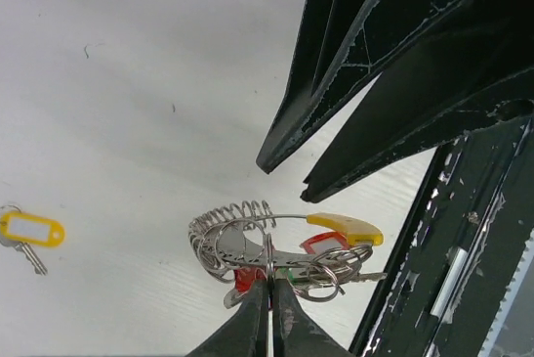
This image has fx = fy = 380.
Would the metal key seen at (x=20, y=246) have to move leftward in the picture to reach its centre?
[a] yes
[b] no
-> [b] no
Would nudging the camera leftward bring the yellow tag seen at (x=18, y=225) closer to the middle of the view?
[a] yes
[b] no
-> [a] yes
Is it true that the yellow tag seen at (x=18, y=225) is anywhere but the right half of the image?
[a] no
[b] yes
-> [b] yes
